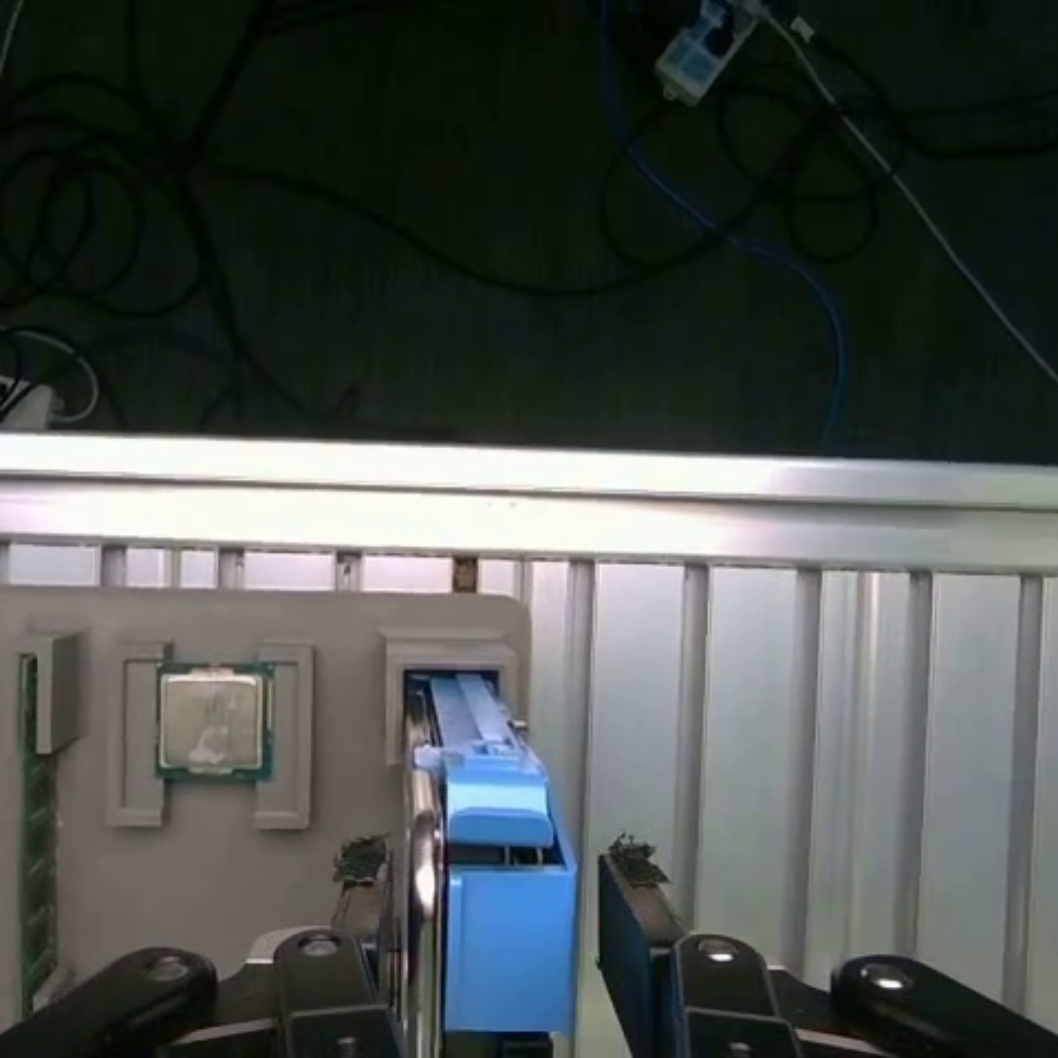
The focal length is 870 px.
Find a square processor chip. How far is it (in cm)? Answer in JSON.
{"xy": [212, 721], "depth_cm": 27.7}
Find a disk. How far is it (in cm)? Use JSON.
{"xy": [488, 849], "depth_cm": 14.3}
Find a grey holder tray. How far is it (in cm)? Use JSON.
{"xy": [311, 882], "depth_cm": 29.0}
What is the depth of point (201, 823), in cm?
28.8
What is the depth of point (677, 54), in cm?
110.1
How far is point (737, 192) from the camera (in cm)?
112.6
